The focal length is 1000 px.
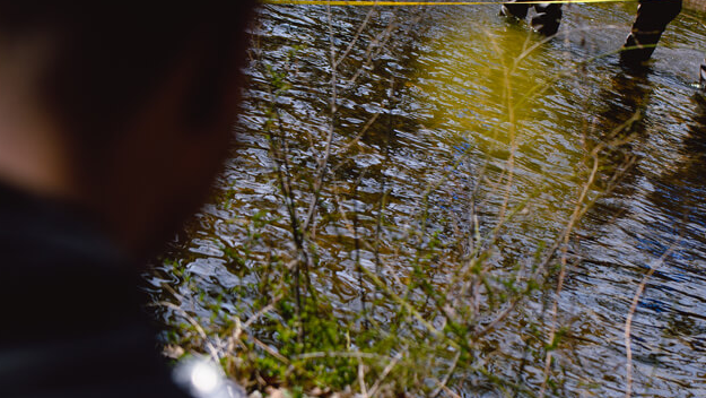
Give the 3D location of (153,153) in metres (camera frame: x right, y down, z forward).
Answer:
(-0.18, -0.04, 0.94)

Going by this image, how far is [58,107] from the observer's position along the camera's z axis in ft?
2.89

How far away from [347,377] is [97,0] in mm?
3229

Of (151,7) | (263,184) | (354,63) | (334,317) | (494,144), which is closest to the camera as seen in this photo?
(151,7)

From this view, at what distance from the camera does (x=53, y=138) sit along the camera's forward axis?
0.88 meters

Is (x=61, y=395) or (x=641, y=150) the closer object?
(x=61, y=395)

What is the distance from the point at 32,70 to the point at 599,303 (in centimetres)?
538

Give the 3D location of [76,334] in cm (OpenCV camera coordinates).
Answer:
(-19, 9, 73)

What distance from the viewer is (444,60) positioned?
33.6 feet

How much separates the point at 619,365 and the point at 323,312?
176 cm

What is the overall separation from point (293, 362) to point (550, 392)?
1465mm

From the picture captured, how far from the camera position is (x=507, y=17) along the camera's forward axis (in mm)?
12179

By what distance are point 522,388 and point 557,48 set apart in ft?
24.8

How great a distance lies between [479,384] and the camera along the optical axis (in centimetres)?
478

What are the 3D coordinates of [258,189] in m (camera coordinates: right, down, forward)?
(-0.58, -0.06, 6.37)

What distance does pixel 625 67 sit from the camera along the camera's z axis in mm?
11820

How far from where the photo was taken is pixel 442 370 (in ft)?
14.8

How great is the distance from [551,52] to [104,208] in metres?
10.8

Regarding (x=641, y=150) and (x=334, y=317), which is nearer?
(x=334, y=317)

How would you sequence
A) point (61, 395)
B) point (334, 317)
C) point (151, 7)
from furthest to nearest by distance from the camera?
point (334, 317) → point (151, 7) → point (61, 395)

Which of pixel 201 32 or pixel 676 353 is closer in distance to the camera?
pixel 201 32

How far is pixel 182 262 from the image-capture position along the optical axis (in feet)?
17.7

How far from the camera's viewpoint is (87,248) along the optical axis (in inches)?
30.5
